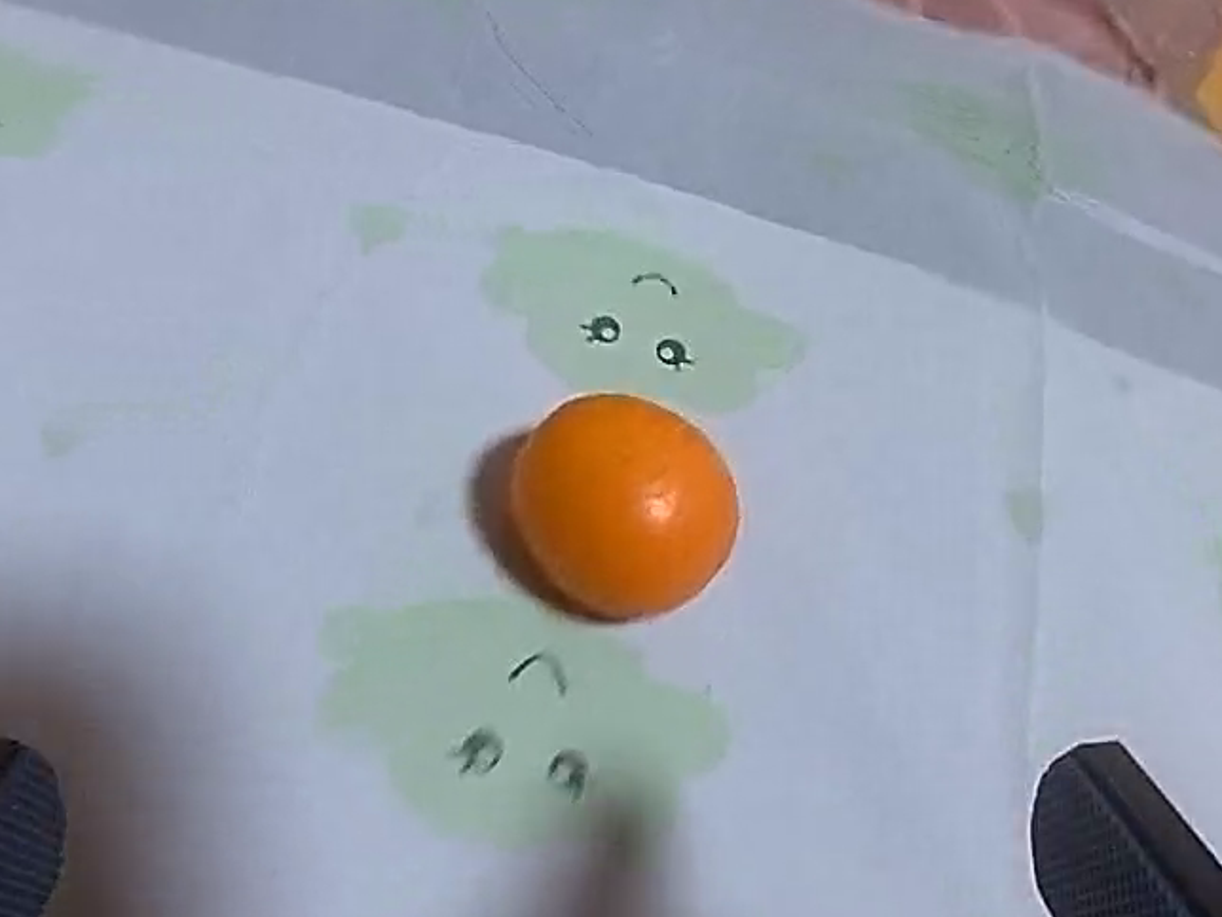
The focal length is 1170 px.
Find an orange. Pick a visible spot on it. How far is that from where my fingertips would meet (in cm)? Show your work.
Where the fingertips would meet: at (538, 707), depth ~ 13.1 cm
Orange: at (623, 488), depth ~ 18.6 cm
Forward = object depth - fingertip depth = 18.6 - 13.1 = 5.5 cm
Right of the fingertips ~ 1.3 cm
Down from the fingertips ~ -2.1 cm
Total distance = sqrt(forward**2 + right**2 + down**2) = sqrt(5.5**2 + 1.3**2 + (-2.1)**2) = 6.0 cm
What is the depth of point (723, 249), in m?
0.261
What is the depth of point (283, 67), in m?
0.271
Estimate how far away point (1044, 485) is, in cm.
23.8
